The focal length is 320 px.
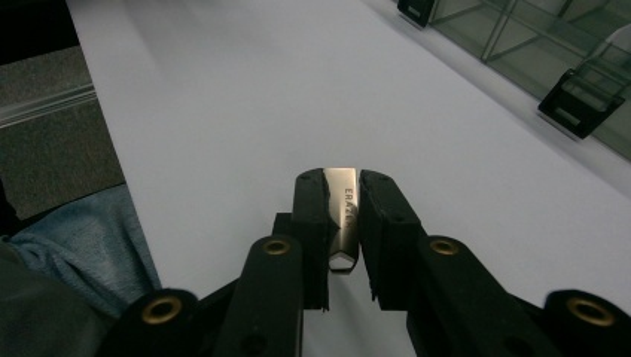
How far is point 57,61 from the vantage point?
1.179 metres

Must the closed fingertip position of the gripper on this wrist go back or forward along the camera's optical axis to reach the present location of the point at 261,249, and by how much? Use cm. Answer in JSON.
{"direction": "back", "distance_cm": 4.4}

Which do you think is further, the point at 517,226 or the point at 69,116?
the point at 69,116

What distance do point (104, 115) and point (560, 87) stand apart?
0.771 feet

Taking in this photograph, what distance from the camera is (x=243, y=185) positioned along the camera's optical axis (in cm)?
14.8

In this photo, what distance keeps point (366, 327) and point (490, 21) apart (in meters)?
0.177

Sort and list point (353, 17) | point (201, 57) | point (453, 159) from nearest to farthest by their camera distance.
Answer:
point (453, 159) < point (201, 57) < point (353, 17)

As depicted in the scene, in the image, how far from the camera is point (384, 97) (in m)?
0.183

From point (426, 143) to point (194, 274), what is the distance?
4.83 inches

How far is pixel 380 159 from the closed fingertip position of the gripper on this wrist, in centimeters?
5.2

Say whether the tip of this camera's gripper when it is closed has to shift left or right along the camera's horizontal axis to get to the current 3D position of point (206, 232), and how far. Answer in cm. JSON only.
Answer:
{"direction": "left", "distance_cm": 5.4}

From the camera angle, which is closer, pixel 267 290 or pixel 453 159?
pixel 267 290

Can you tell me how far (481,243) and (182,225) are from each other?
125 millimetres

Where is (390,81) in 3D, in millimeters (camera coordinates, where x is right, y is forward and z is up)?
(45, 191, 57)

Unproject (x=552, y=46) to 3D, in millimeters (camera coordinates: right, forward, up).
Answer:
(118, 160, 65)

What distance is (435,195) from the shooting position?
14.6 cm

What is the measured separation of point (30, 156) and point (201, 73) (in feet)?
3.461

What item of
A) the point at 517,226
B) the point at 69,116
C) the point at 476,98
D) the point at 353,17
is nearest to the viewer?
the point at 517,226

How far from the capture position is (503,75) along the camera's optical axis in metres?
0.194

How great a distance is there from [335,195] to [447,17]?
0.568 ft

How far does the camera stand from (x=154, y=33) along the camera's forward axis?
21.7 centimetres

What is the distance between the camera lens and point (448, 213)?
140 mm

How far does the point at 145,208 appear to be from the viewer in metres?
0.141

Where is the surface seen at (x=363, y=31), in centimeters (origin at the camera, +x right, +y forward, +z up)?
(3.3, 22.0, 10.0)

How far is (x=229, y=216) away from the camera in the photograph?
0.139m

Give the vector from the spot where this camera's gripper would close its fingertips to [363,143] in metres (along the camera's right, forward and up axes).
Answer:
(0.016, 0.050, 0.024)

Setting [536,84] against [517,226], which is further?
[536,84]
